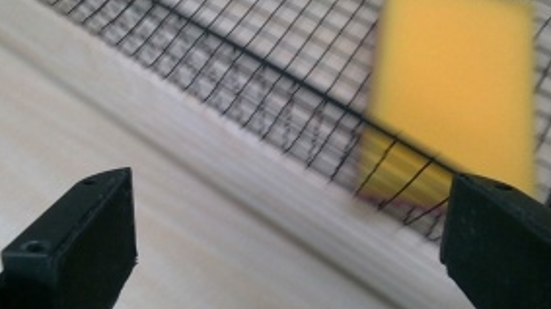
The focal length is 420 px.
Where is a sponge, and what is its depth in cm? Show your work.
Position in the image: (452, 103)
Endpoints: (370, 95), (532, 95)
Size in the image = 532 - 370 = 162 px
True size ~ 7.3 cm
Depth = focal length * true size / size in the image = 420 * 7.3 / 162 = 18.9 cm
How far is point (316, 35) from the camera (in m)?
0.237
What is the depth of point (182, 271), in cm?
19.9
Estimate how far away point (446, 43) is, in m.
0.203
